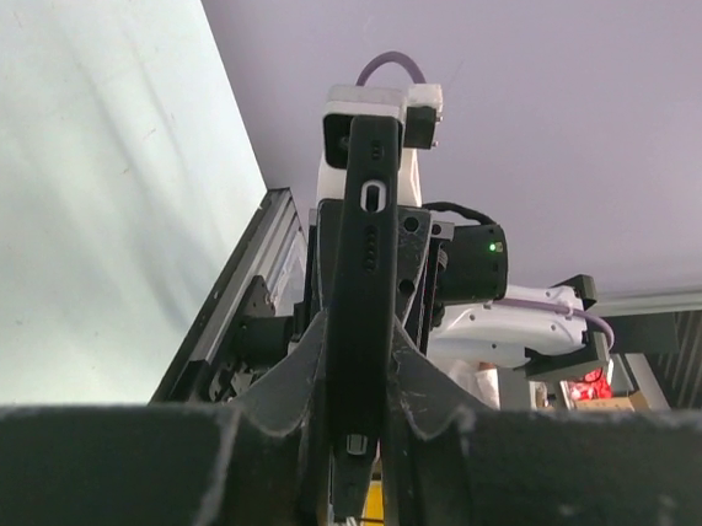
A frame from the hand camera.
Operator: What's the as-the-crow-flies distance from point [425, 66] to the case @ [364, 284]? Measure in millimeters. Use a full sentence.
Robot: In the real scene, point [425, 66] and the case @ [364, 284] are separated by 631 millimeters, point to point.
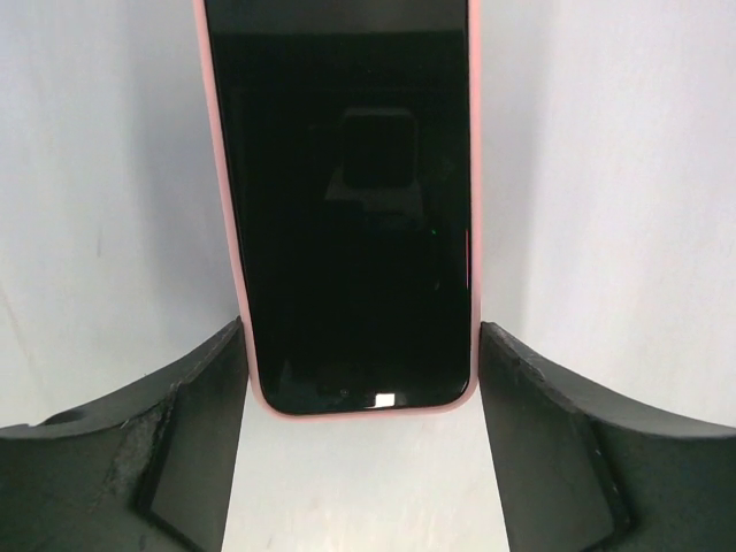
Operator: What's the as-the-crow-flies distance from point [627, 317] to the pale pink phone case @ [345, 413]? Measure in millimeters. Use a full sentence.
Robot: In the real scene, point [627, 317] and the pale pink phone case @ [345, 413] are separated by 109 millimeters, point to point.
